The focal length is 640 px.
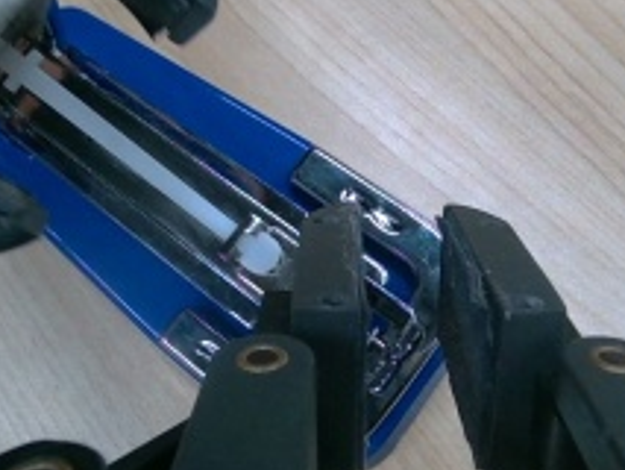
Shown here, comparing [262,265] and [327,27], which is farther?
[327,27]

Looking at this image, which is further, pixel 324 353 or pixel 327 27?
pixel 327 27

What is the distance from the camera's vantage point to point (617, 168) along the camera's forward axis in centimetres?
14.6

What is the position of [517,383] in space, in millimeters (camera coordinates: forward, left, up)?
(69, -23, -16)

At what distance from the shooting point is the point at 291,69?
0.550 feet

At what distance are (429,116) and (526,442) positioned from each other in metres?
0.102

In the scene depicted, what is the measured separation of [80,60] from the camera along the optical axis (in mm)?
150

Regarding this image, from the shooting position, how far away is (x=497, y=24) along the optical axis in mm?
163

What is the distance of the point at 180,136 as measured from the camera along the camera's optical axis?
5.21 inches

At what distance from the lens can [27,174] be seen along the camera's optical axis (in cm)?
15.0

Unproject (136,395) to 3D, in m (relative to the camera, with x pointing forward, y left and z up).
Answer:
(0.147, 0.039, -0.036)

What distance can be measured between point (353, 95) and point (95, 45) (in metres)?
0.064

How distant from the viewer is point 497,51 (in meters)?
0.161

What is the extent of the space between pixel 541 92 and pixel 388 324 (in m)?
0.075

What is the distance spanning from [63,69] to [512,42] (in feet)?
0.359

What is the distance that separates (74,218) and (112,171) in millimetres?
14

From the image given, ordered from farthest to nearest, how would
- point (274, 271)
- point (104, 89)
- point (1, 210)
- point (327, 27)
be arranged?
point (327, 27) > point (104, 89) > point (274, 271) > point (1, 210)

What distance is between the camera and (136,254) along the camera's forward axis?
0.134 meters

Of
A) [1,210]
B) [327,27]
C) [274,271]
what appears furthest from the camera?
[327,27]

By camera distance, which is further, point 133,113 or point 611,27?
point 611,27

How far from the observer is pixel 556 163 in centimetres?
14.9

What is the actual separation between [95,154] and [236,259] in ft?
0.131

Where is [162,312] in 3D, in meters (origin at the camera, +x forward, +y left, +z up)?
(0.130, 0.030, -0.016)
